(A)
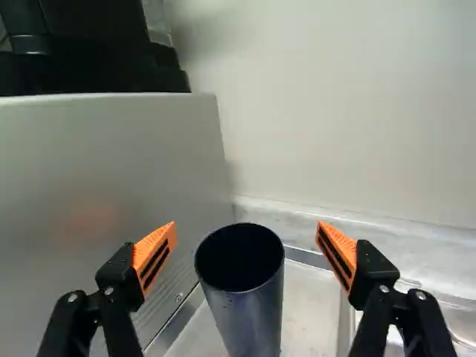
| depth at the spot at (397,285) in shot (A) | 11.7 inches. |
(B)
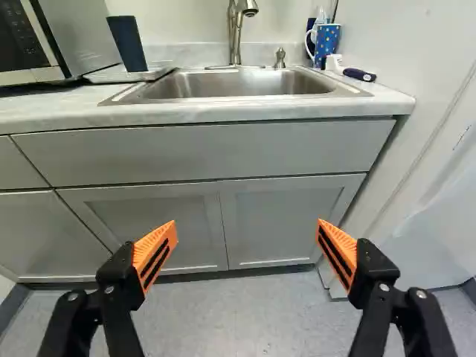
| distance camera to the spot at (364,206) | 23.4 inches. |
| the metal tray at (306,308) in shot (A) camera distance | 11.0 inches. |
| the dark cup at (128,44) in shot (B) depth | 22.2 inches. |
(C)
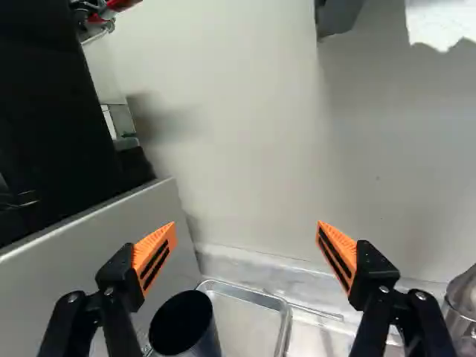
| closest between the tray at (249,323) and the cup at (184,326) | The cup. |
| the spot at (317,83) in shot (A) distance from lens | 11.2 inches. |
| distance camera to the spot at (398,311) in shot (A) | 3.9 inches. |
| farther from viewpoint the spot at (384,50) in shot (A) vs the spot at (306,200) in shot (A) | The spot at (306,200) in shot (A). |
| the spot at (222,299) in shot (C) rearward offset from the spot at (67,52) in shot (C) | 8.6 inches. |
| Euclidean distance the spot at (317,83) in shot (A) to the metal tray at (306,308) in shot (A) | 14.2 inches. |
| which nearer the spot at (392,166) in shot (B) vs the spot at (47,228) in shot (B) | The spot at (392,166) in shot (B). |
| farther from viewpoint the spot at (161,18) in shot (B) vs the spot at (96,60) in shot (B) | The spot at (161,18) in shot (B). |
